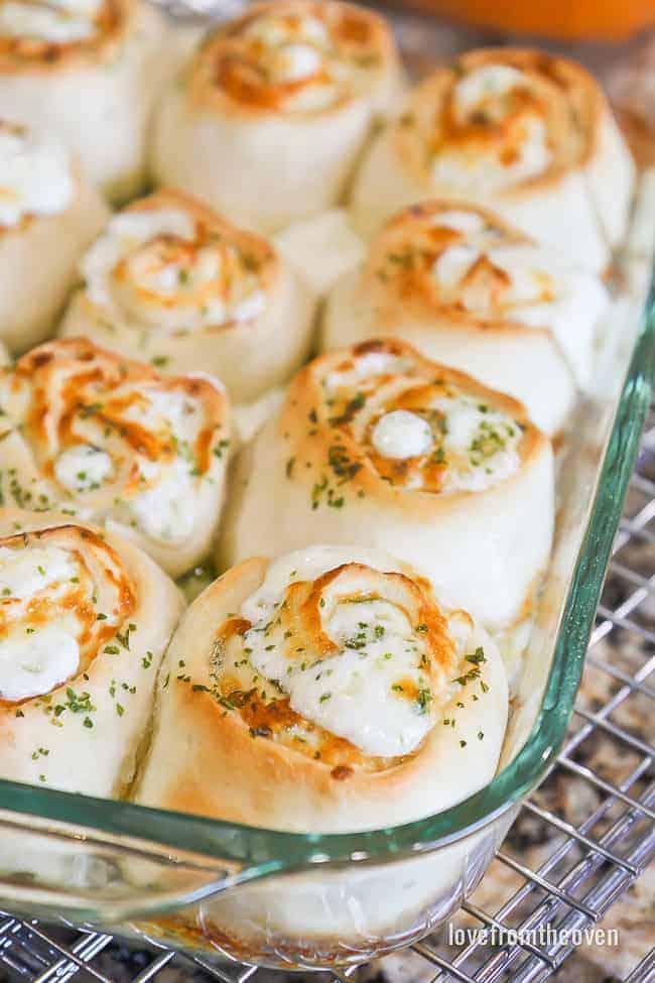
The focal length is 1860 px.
Which is at less depth: point [321, 732] or point [123, 275]? Format: JSON
=> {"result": "point [321, 732]"}
the camera and the baked roll @ [323, 697] more than 67 cm apart? Format: JSON
=> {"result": false}
Point [127, 753] — depth in cm? Round it. Format: JSON
=> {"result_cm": 38}
Distance of point [191, 286] from the lens in cm? Round it. Format: JSON
=> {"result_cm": 46}
How far do you reckon point [127, 753] is from the baked roll @ [323, 697] in cm? Round it. Format: JSON
=> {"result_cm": 5}
